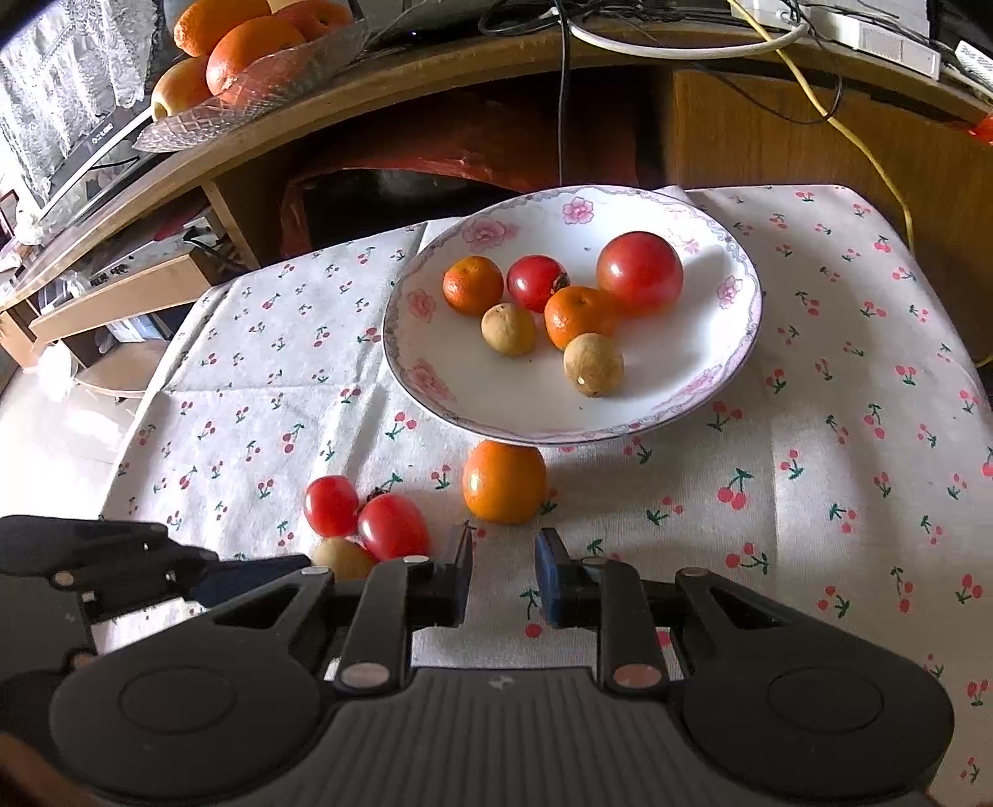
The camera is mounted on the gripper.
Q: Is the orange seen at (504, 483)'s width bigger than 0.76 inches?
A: yes
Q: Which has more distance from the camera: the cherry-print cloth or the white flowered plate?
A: the white flowered plate
